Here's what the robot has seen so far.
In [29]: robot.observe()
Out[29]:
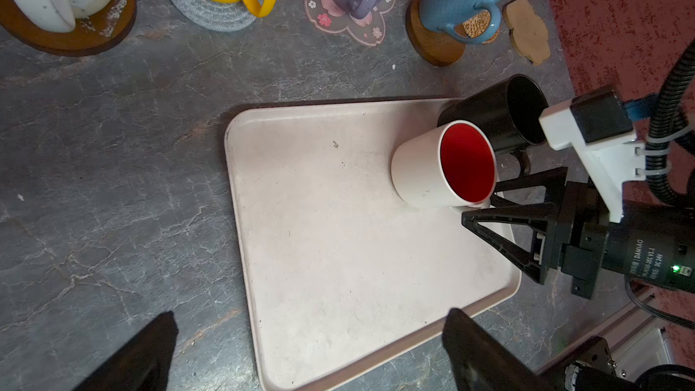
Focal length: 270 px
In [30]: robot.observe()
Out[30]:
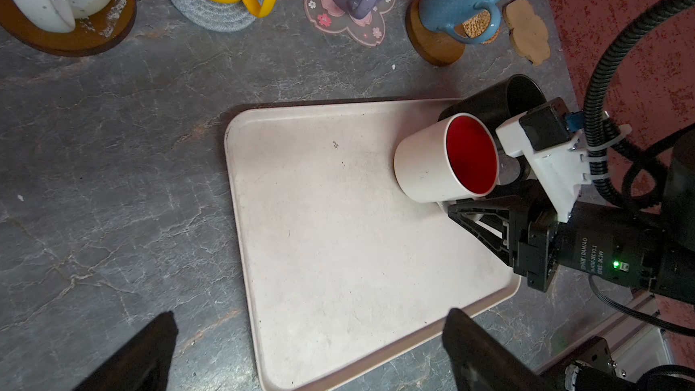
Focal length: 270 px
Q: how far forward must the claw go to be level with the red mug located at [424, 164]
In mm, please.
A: 213 millimeters
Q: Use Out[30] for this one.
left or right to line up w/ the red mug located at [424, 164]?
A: right
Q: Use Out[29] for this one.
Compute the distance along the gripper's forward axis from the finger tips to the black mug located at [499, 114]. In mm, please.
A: 240 millimeters
